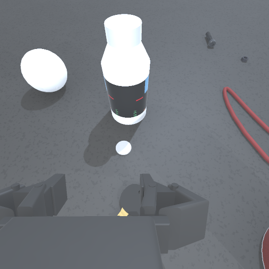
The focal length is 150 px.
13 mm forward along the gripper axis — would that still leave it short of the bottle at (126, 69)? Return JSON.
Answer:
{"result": true}
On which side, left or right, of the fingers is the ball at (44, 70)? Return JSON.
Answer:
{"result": "left"}
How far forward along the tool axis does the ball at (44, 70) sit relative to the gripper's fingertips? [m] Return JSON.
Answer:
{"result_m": 0.092}
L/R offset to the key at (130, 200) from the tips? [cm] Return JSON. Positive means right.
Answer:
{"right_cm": 2.2}
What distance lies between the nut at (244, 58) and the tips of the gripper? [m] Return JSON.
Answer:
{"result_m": 0.317}
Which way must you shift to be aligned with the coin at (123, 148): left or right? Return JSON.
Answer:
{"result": "right"}
